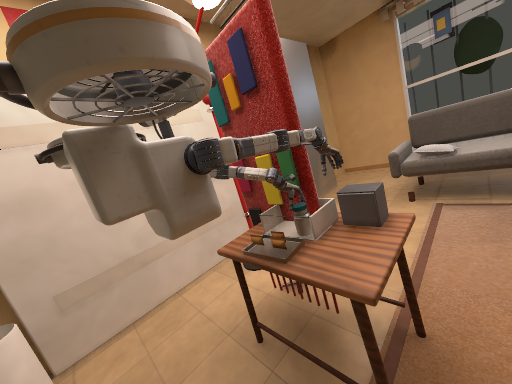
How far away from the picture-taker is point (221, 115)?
140.7 centimetres

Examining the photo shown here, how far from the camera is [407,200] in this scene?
277.3cm

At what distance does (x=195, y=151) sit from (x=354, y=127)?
5.142 meters

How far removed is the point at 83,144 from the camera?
0.473 metres

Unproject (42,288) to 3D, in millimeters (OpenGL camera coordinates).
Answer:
(-1636, -739, -1576)

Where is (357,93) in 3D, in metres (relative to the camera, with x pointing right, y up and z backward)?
(2.254, 2.187, -4.568)

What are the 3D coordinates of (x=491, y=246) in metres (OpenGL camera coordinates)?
(1.787, -0.414, -1.561)

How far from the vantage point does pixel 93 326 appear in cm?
176.5

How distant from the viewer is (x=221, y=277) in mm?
2291

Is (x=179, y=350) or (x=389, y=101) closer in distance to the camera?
(x=179, y=350)

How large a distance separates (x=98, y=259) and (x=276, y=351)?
5.420ft

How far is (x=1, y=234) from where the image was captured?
1457 mm

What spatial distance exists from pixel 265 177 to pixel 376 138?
463.8cm

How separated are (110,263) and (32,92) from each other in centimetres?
205.5

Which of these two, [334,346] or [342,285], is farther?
[334,346]

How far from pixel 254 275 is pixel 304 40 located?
4609 mm

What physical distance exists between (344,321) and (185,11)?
3.560 metres

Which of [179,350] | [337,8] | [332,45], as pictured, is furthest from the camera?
[332,45]

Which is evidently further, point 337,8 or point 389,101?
point 389,101

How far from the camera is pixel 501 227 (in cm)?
172.5

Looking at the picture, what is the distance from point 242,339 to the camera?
56.94 inches

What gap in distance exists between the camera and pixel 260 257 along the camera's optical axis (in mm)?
997

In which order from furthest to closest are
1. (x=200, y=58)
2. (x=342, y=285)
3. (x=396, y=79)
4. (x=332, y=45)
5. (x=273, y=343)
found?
(x=332, y=45)
(x=396, y=79)
(x=273, y=343)
(x=342, y=285)
(x=200, y=58)
